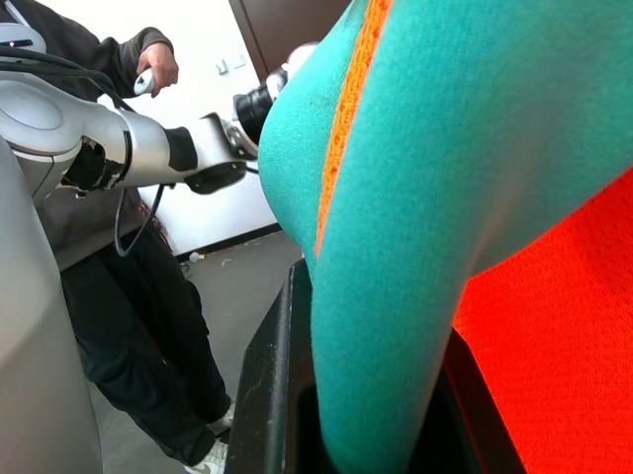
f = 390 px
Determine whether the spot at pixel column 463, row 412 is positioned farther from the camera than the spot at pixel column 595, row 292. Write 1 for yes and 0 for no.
0

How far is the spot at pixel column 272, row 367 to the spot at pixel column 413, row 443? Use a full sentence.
Measured in 3D, the distance from the spot at pixel column 272, row 367 to the spot at pixel column 413, row 443 is 2.5 cm.

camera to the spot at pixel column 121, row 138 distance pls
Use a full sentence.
Looking through the camera, the spot at pixel column 121, row 138 is about 32.1 cm away.

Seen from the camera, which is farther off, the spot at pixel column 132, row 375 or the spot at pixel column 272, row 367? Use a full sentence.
Depth comparison of the spot at pixel column 132, row 375 and the spot at pixel column 272, row 367: the farther is the spot at pixel column 132, row 375.

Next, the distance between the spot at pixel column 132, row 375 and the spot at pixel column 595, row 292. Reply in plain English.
Straight-line distance, the spot at pixel column 132, row 375 to the spot at pixel column 595, row 292: 94.2 cm.

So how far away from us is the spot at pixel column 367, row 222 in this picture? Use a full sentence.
The spot at pixel column 367, row 222 is at a depth of 5.5 cm.

